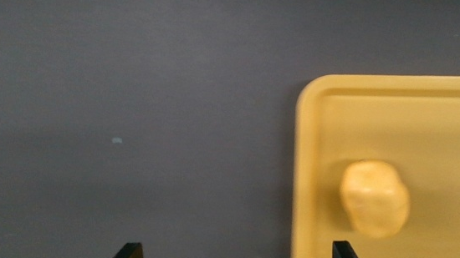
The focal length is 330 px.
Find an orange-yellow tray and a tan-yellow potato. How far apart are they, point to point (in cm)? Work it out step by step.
Orange-yellow tray: pixel (457, 129), depth ≈ 36.8 cm
Tan-yellow potato: pixel (374, 200), depth ≈ 34.2 cm
Difference across the image ≈ 13.0 cm
Depth difference = 36.8 - 34.2 = 2.6 cm
Total distance = sqrt(difference across the image^2 + depth difference^2) = sqrt(13.0^2 + 2.6^2) = 13.3 cm
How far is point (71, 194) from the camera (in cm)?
42.6
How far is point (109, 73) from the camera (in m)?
0.39
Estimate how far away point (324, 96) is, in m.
0.37
